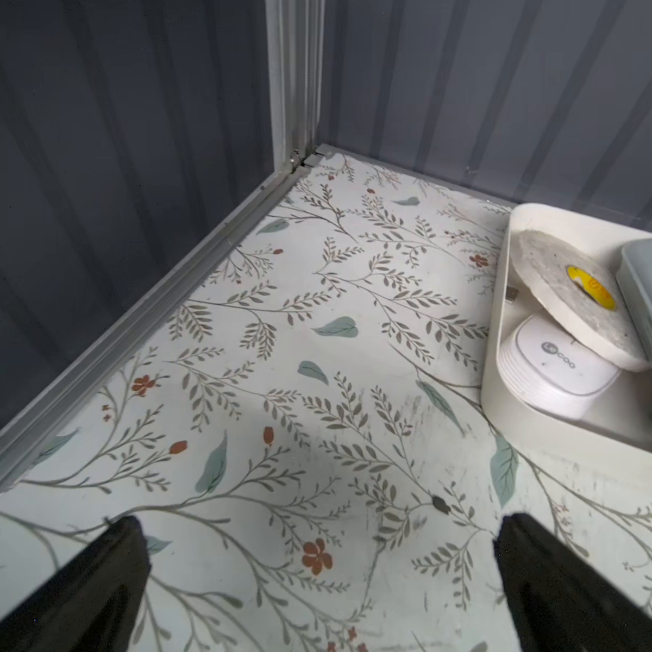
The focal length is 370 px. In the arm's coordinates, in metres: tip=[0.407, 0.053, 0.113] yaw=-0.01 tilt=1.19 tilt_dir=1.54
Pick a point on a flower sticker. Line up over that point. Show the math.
Flower sticker: pixel (314, 560)
Going straight down, the gripper lands at: (308, 592)
Offset right in the picture ~ 0.003 m
Offset up in the picture ~ 0.012 m
Picture right, in the arm's axes = (cos(yaw), sin(yaw)) = (cos(-0.01), sin(-0.01)) = (1.000, -0.010)
Picture up, in the arm's axes = (-sin(yaw), cos(yaw)) = (0.010, 1.000)
Move = offset right * picture right + offset up * picture up = 0.003 * (1.000, -0.010) + 0.012 * (0.010, 1.000) = (0.003, 0.012) m
Target = tip + move = (0.407, 0.053) + (0.003, 0.012) = (0.410, 0.065) m
Length of the move = sqrt(0.003**2 + 0.012**2) = 0.012 m
Already lined up (within 0.02 m)? 0.012 < 0.02, so yes
